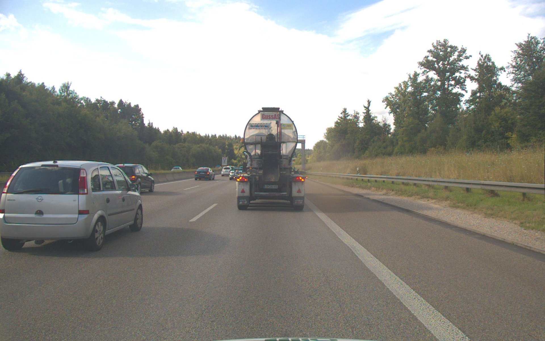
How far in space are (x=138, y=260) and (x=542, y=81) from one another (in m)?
64.9

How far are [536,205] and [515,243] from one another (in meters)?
4.42

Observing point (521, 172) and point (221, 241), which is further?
point (521, 172)

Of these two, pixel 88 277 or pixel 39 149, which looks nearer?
pixel 88 277

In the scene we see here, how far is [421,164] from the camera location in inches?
1416

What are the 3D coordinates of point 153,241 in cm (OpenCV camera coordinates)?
(-252, 144, 938)

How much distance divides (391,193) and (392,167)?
12980 millimetres

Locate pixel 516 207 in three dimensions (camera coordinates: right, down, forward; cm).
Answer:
(719, 113, 1379)

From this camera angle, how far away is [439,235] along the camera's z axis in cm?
1038

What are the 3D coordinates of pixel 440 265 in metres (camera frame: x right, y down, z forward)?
(2.62, 1.48, 7.32)

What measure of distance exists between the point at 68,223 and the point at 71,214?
0.13 metres

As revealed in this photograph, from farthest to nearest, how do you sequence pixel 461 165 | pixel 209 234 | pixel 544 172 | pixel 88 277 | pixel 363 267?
pixel 461 165
pixel 544 172
pixel 209 234
pixel 363 267
pixel 88 277

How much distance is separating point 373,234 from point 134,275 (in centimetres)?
590

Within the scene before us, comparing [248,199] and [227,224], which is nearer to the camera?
[227,224]

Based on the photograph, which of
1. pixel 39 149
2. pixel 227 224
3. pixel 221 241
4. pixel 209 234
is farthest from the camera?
pixel 39 149

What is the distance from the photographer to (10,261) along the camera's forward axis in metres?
6.97

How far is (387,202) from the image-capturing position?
20.1 metres

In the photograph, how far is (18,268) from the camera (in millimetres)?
6910

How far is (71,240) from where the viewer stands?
7.21m

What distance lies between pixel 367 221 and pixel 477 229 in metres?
2.88

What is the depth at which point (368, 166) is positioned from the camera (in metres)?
47.8

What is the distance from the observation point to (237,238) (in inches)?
389

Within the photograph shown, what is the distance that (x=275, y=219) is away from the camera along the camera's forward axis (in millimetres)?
13617
